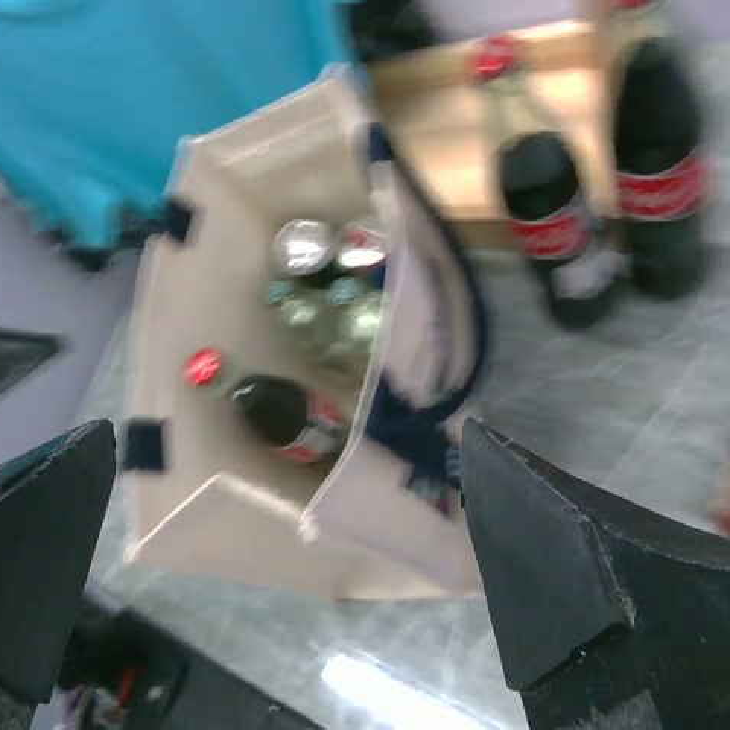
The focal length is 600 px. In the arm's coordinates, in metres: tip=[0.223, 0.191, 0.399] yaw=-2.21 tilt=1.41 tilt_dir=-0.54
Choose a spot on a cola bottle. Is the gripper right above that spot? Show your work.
Cola bottle: pixel (555, 227)
Where the gripper would land: (587, 602)
Offset right in the image ≈ 0.055 m, after correcting for the viewing angle (in raw pixels, the point is left of the landing spot)
Offset up in the image ≈ 0.215 m
Image right, in the arm's axes = (cos(yaw), sin(yaw)) = (cos(-2.21), sin(-2.21)) = (-0.597, -0.803)
Image up, in the arm's axes = (-sin(yaw), cos(yaw)) = (0.803, -0.597)
Move = offset right × image right + offset up × image up = 0.055 × (-0.597, -0.803) + 0.215 × (0.803, -0.597) = (0.140, -0.173) m
Goal = tip + move = (0.223, 0.191) + (0.140, -0.173) = (0.363, 0.018) m
Length of the move = √(0.140² + (-0.173)²) = 0.223 m
Lined up (within 0.02 m)? 0.223 ≥ 0.02, so no
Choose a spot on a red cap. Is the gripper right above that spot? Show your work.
Red cap: pixel (495, 53)
Where the gripper would land: (587, 602)
Offset right in the image ≈ 0.057 m, after correcting for the viewing angle (in raw pixels, the point is left of the landing spot)
Offset up in the image ≈ 0.238 m
Image right, in the arm's axes = (cos(yaw), sin(yaw)) = (cos(-2.21), sin(-2.21)) = (-0.597, -0.803)
Image up, in the arm's axes = (-sin(yaw), cos(yaw)) = (0.803, -0.597)
Move = offset right × image right + offset up × image up = 0.057 × (-0.597, -0.803) + 0.238 × (0.803, -0.597) = (0.157, -0.188) m
Goal = tip + move = (0.223, 0.191) + (0.157, -0.188) = (0.380, 0.003) m
Length of the move = √(0.157² + (-0.188)²) = 0.245 m
Lined up (within 0.02 m)? 0.245 ≥ 0.02, so no
